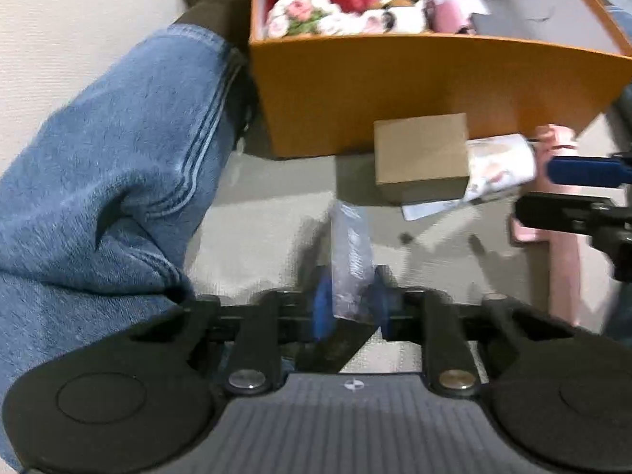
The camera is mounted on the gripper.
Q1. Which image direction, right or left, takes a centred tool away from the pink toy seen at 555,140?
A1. left

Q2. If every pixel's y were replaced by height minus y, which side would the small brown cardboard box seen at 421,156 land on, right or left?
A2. right

